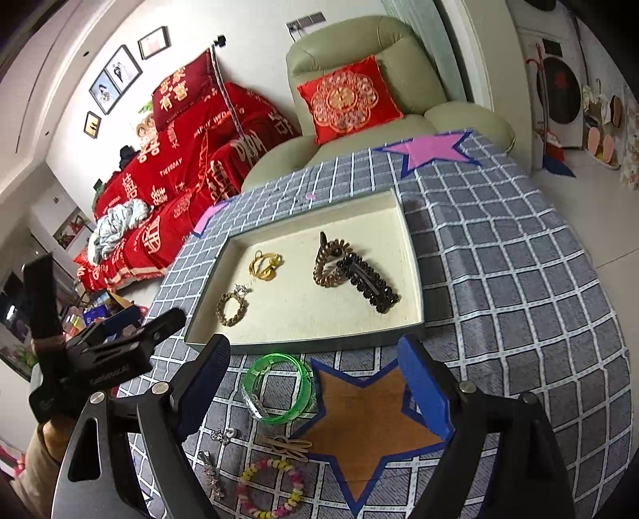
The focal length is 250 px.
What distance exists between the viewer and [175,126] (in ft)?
4.531

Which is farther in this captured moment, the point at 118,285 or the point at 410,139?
the point at 118,285

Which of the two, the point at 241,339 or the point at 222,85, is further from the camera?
the point at 222,85

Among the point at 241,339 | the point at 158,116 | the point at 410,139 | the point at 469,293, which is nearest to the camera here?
the point at 469,293

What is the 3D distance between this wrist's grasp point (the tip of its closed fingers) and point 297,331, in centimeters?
14.0

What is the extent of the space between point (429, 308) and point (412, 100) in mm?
1081

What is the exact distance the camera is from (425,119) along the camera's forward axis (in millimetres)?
773

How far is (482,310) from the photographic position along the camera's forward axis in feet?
0.621

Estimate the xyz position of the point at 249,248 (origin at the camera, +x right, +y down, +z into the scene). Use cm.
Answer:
(-11.1, -4.3, 42.0)

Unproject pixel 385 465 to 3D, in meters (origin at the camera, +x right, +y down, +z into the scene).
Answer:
(0.057, 0.153, 0.144)

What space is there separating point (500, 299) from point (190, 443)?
1.243 ft

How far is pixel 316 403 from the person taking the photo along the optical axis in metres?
0.206

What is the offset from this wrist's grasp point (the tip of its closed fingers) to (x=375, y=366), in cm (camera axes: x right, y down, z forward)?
(5.6, 4.9, 7.8)

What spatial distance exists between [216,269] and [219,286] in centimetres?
3.0

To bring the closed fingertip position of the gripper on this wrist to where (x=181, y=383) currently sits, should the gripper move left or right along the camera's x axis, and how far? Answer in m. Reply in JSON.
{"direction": "left", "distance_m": 0.049}

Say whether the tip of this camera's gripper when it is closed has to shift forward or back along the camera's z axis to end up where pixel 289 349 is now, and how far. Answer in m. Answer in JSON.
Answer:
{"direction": "forward", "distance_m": 0.108}

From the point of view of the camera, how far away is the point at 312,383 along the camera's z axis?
221mm

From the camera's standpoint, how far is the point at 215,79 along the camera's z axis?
121.0cm

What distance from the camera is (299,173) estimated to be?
21.96 inches

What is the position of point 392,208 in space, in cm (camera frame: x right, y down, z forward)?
(11.4, -9.3, 33.1)

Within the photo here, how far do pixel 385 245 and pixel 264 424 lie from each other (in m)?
0.246

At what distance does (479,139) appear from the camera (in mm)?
360

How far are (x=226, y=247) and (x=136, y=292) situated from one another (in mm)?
2079

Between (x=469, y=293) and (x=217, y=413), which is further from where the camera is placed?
(x=217, y=413)

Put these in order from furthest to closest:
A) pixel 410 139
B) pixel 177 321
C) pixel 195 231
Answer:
1. pixel 195 231
2. pixel 410 139
3. pixel 177 321

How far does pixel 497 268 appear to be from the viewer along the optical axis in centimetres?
20.7

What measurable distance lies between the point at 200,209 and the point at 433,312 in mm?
1238
